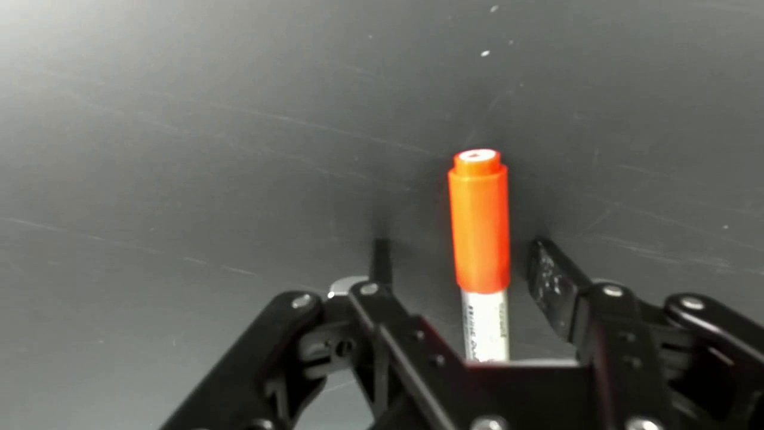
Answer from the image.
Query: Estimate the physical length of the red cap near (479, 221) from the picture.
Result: ~51 mm
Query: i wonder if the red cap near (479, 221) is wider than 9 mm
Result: yes
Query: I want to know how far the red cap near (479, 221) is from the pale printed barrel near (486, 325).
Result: ~43 mm
